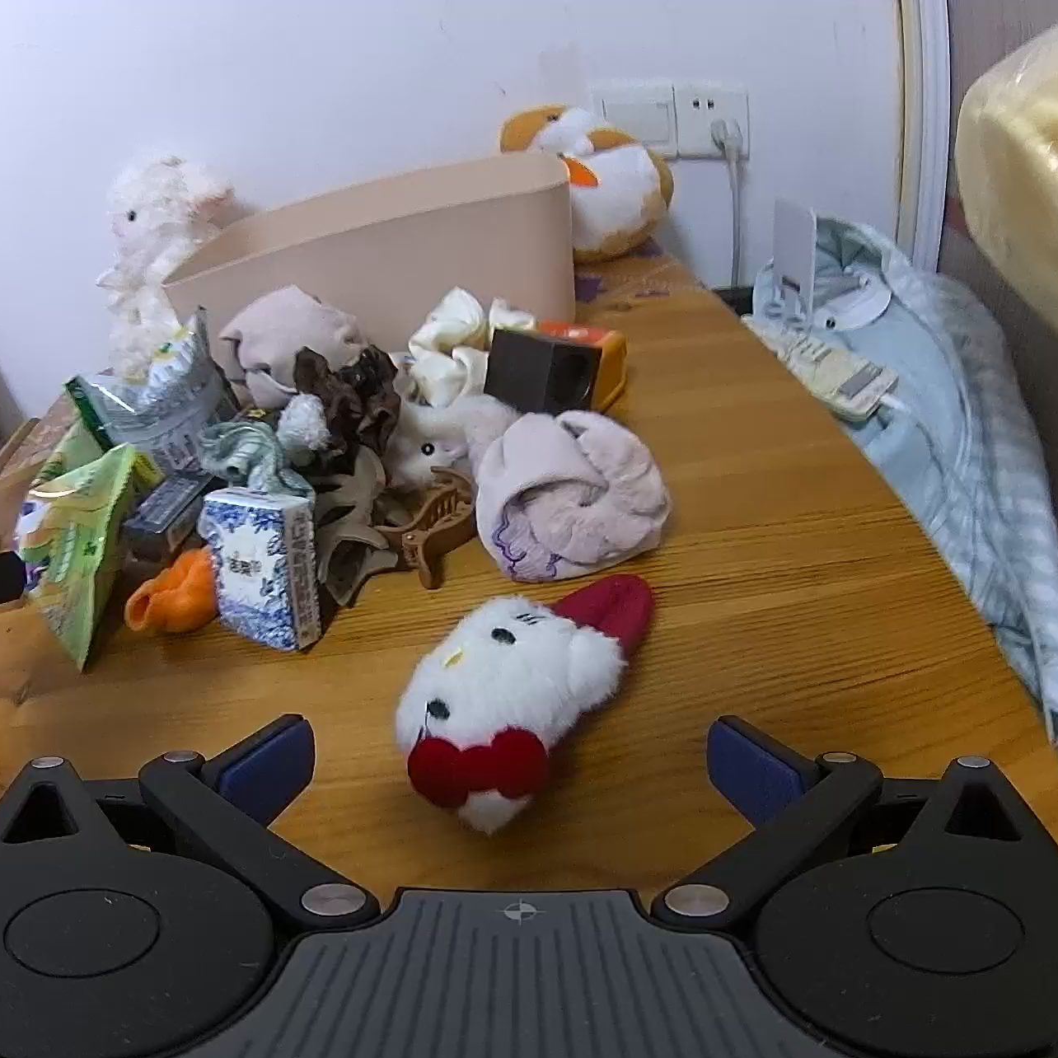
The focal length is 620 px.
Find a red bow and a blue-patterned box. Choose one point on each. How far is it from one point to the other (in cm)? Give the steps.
Red bow: pixel (510, 762), depth ≈ 16.6 cm
Blue-patterned box: pixel (259, 567), depth ≈ 23.3 cm
Difference across the image ≈ 11.6 cm
Depth difference = 23.3 − 16.6 = 6.7 cm
Total distance = √(difference across the image² + depth difference²) = √(11.6² + 6.7²) = 13.4 cm
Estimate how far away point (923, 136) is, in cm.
47.1
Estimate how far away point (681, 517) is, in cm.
28.0
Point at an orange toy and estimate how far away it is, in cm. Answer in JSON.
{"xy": [172, 596], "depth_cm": 26.1}
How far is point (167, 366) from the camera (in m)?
0.31
